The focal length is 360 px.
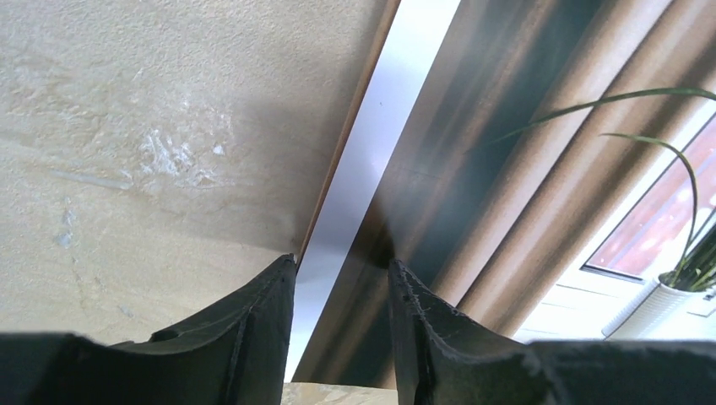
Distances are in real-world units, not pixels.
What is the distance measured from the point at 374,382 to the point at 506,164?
143mm

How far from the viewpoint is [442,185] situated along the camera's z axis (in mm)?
139

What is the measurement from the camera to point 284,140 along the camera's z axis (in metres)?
0.127

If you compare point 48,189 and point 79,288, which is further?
point 79,288

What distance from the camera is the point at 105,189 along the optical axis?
0.129m

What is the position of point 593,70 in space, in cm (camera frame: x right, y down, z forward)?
(7.8, -4.6, 12.2)

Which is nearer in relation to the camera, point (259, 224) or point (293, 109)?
point (293, 109)

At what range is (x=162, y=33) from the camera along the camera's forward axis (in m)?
0.104

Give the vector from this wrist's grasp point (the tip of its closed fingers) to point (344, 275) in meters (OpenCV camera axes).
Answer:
(-0.001, 0.006, 0.009)

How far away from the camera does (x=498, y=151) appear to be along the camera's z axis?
135 mm

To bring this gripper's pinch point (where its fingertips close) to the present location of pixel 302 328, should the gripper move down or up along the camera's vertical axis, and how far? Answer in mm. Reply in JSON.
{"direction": "down", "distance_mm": 34}

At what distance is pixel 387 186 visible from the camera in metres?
0.136

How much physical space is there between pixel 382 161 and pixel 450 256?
57 millimetres

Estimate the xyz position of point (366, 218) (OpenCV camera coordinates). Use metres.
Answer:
(0.001, 0.005, 0.143)

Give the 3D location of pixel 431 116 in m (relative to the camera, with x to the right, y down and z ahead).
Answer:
(0.023, -0.031, 0.124)

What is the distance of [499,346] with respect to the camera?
2.55 inches

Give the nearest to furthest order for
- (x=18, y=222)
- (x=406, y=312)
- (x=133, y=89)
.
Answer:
(x=406, y=312) → (x=133, y=89) → (x=18, y=222)

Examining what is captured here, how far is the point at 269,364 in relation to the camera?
92mm

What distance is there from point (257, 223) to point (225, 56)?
0.063m

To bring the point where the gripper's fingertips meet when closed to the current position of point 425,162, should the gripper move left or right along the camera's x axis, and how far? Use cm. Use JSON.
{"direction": "right", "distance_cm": 3.0}

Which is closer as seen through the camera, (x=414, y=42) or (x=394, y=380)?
(x=414, y=42)

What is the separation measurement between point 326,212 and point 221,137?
45mm

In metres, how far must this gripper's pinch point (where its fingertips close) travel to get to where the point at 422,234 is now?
0.035

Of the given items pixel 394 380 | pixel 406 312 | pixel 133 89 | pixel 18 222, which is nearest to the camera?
pixel 406 312

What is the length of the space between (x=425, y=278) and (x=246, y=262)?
3.12 inches

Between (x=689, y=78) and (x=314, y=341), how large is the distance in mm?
186

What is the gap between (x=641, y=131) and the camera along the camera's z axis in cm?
13.7
